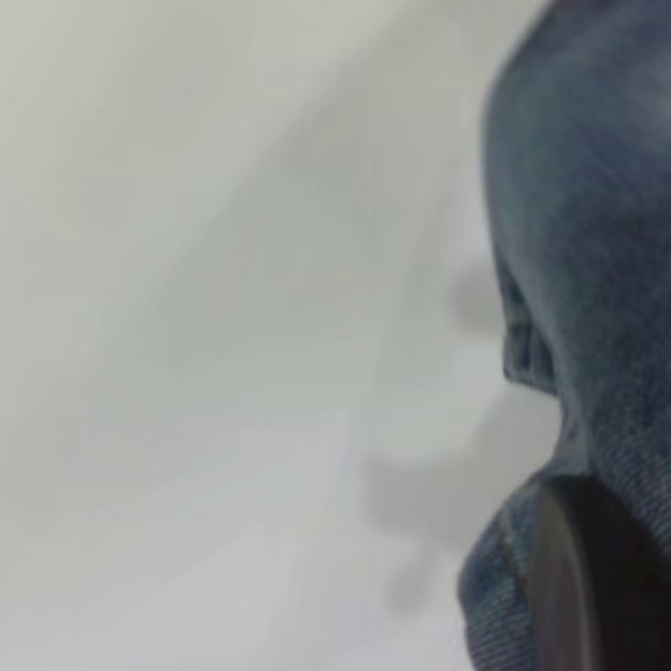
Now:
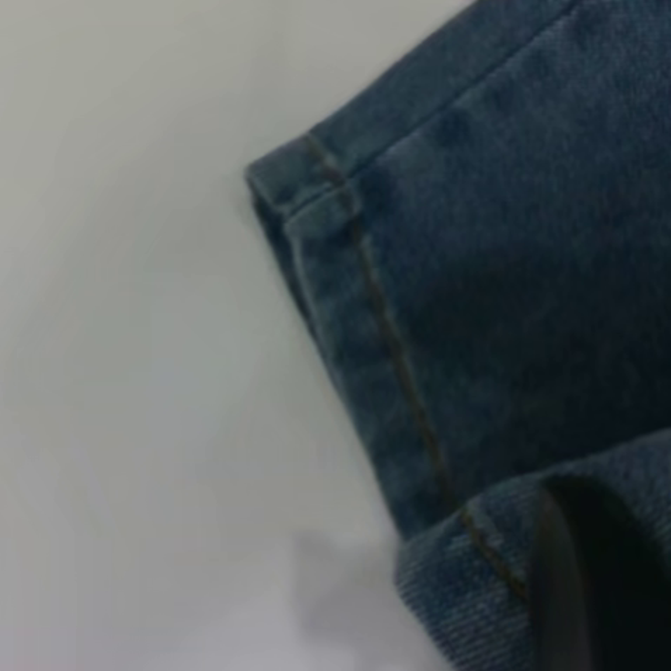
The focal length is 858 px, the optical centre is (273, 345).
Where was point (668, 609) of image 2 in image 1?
on the gripper
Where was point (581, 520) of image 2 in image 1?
on the gripper
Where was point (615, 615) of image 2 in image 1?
on the gripper
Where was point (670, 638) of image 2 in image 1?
on the gripper
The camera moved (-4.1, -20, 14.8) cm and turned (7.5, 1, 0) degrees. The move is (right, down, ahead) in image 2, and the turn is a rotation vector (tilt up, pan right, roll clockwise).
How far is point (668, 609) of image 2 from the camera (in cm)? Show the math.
Same point in image 1: it moves with the camera, so can't triangulate
Depth ≈ 9.0 cm
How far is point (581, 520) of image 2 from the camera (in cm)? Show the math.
Same point in image 1: it moves with the camera, so can't triangulate
Depth ≈ 11.2 cm
